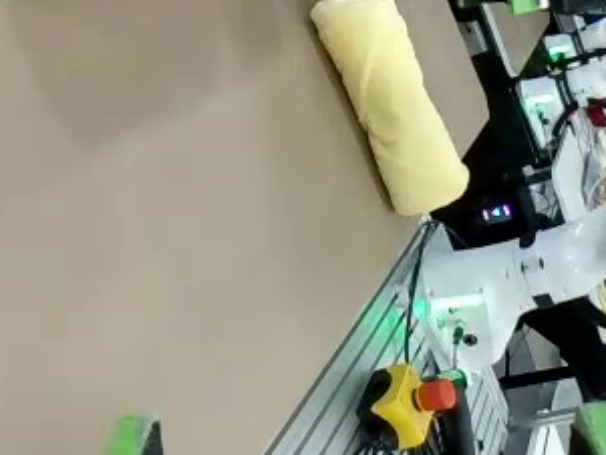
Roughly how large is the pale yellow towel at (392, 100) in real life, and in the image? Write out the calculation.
Actual span ≈ 21.1 cm
Edge pixels: (350, 1), (438, 206)
Span in pixels = sqrt((438 - 350)^2 + (206 - 1)^2) = 223 px
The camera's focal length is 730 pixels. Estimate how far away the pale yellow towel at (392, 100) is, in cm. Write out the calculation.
Depth = focal length * actual span / span in pixels = 730 * 21.1 / 223 = 69.1 cm
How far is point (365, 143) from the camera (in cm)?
71.2
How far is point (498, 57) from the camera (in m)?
2.028
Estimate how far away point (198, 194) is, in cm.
46.6
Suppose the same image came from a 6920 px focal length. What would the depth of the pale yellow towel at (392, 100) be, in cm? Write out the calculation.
Depth = focal length * actual span / span in pixels = 6920 * 21.1 / 223 = 654.8 cm
